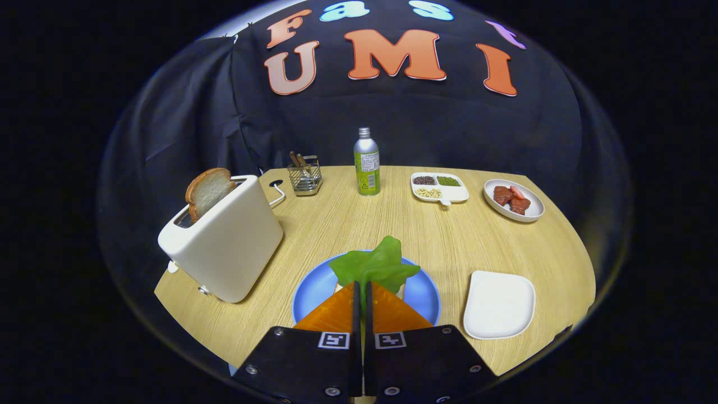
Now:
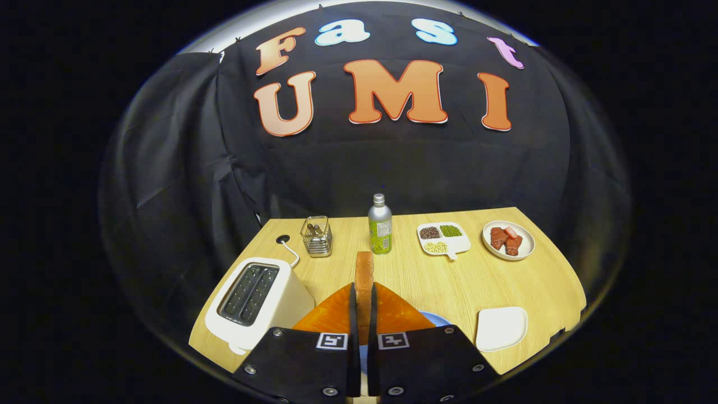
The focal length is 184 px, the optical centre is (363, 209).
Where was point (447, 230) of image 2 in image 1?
[444, 180]
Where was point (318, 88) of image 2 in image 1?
[321, 54]
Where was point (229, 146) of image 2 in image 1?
[239, 107]
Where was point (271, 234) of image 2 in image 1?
[267, 180]
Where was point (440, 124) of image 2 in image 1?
[438, 82]
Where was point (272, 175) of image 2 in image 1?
[277, 132]
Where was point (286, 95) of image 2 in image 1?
[292, 60]
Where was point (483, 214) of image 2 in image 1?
[488, 175]
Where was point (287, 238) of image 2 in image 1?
[280, 182]
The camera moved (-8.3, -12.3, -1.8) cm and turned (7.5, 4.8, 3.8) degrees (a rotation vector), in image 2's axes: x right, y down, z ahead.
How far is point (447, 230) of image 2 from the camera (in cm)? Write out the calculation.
In image 1: (444, 180)
Lens distortion: too large to triangulate
Estimated depth: about 56.5 cm
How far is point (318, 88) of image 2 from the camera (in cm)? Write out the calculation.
In image 1: (321, 54)
Lens distortion: too large to triangulate
Estimated depth: about 53.5 cm
